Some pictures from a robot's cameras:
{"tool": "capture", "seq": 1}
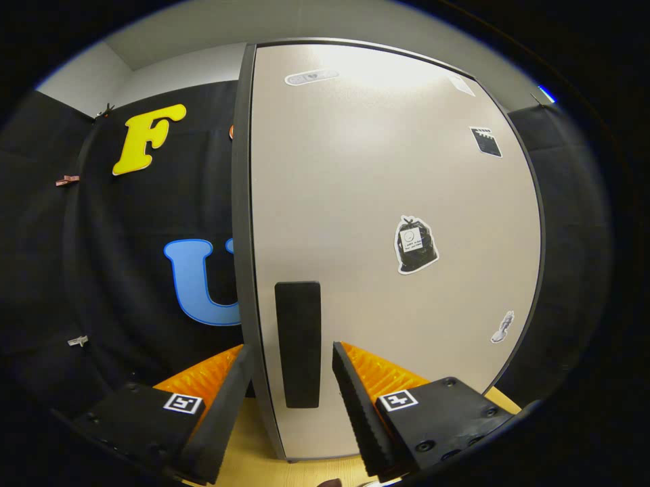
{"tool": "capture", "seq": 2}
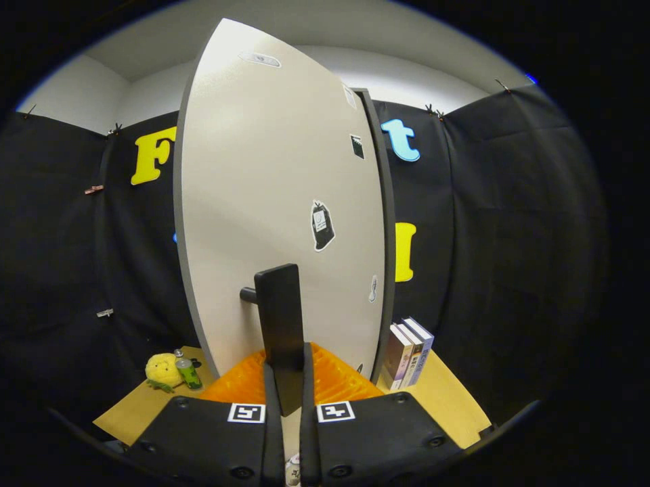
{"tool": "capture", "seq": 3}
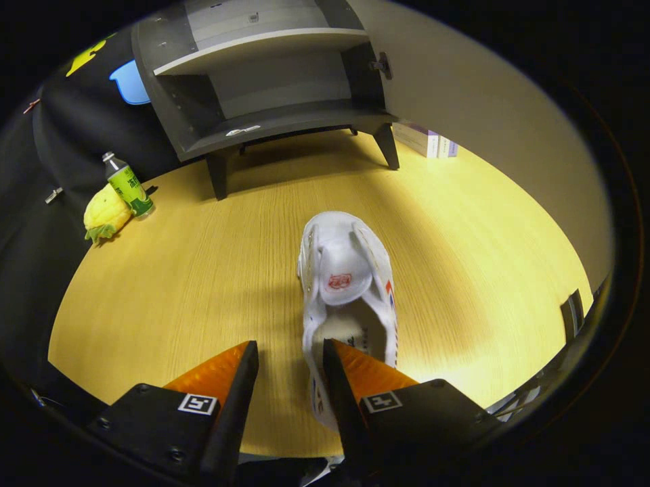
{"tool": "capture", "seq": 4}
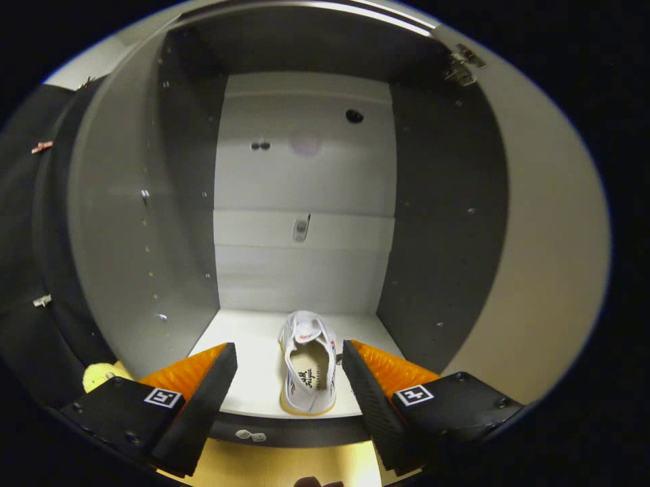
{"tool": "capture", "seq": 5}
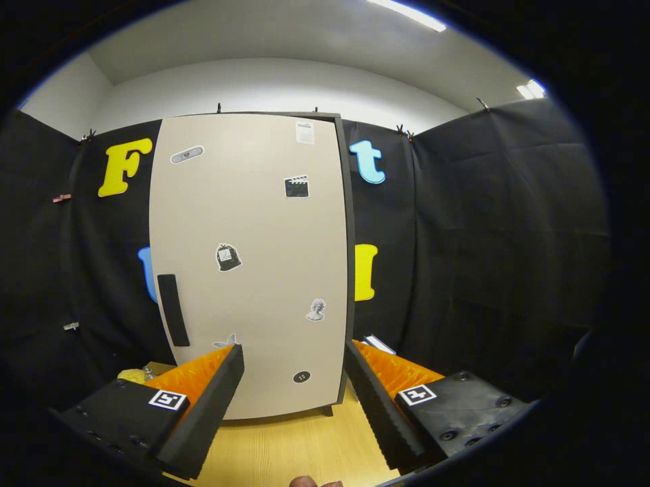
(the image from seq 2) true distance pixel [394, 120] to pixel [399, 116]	4.6cm
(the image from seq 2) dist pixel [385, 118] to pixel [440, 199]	48.0cm
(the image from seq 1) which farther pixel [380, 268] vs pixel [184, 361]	pixel [184, 361]
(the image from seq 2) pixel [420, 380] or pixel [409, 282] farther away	pixel [409, 282]
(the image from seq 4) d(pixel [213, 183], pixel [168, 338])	31.2cm
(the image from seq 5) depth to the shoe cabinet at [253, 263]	28.1cm
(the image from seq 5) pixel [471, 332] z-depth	71.4cm
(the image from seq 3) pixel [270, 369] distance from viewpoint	15.6cm
